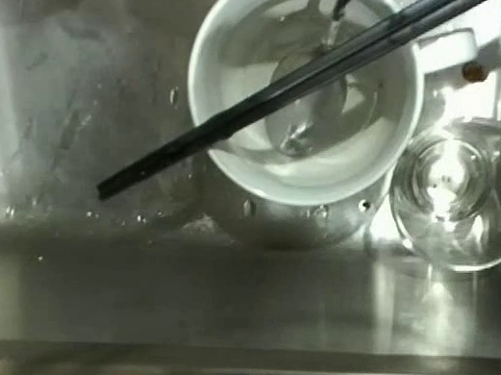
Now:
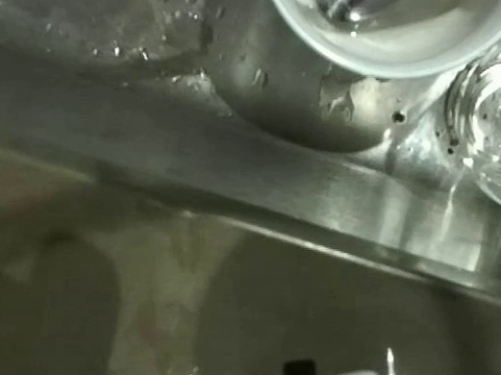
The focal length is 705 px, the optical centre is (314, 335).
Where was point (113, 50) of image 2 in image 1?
[136, 218]
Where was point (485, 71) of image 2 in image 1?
[422, 152]
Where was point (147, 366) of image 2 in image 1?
out of view
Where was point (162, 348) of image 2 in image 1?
out of view
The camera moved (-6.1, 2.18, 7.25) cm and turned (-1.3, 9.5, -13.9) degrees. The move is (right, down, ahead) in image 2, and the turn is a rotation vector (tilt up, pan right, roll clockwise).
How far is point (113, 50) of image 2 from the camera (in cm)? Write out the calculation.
In image 1: (136, 218)
Lens distortion: small
Without the rotation = (136, 218) rotated by (1.3, -9.5, 13.9) degrees = (43, 138)
Disparity in y = 138 - 50 = 88 px
Pixels from centre = 138 - 335 = -197 px
Depth = (focal length · move down - pixels from centre · move ahead) / disparity = (705 · 2.18 - (-197) · 7.25) / 88 = (1536.9 - (-1428.25)) / 88 = 2965.15 / 88 = 33.7 cm
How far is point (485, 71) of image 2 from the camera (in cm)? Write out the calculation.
In image 1: (422, 152)
Lens distortion: small
Without the rotation = (422, 152) rotated by (1.3, -9.5, 13.9) degrees = (348, 155)
Disparity in x = 348 - 485 = -137 px
Pixels from centre = 348 - 314 = 34 px
Depth = (focal length · move right - pixels from centre · move ahead) / disparity = (705 · (-6.1) - 34 · 7.25) / (-137) = (-4300.5 - 246.5) / (-137) = -4547 / (-137) = 33.2 cm
